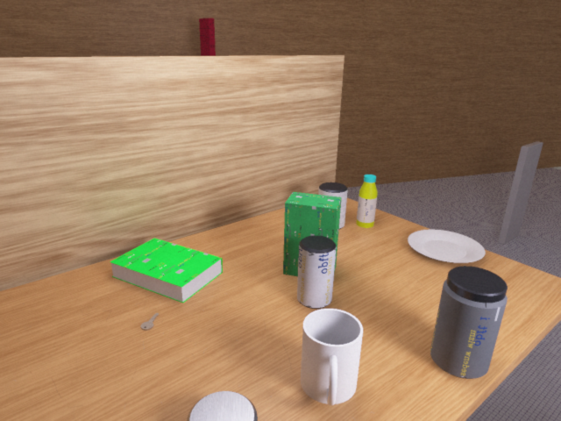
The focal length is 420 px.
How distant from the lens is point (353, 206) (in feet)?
4.079

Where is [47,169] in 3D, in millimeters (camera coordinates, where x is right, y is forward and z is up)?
(-446, 796, 78)

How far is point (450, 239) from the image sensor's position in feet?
3.387

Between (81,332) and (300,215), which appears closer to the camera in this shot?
(81,332)

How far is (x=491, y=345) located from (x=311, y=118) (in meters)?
0.790

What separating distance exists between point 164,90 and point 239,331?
532 millimetres

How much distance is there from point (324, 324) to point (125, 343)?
1.059 feet

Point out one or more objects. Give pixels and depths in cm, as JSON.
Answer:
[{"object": "mug", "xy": [330, 356], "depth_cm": 53.1}, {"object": "jar", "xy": [468, 321], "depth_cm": 57.3}, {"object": "book", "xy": [167, 268], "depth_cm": 81.8}, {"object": "can", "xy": [316, 271], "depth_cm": 73.0}]

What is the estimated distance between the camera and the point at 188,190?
3.310 feet

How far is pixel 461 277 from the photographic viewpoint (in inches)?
23.36

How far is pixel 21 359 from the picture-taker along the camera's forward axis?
0.631 metres

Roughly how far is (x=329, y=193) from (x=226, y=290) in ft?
1.248

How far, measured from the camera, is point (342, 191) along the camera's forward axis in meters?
1.045

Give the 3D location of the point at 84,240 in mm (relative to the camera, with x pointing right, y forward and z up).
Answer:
(-416, 883, -64)

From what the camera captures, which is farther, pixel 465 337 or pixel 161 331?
pixel 161 331

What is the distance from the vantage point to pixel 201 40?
259.1cm

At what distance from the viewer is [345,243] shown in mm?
1016

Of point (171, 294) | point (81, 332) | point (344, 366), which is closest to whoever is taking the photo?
point (344, 366)
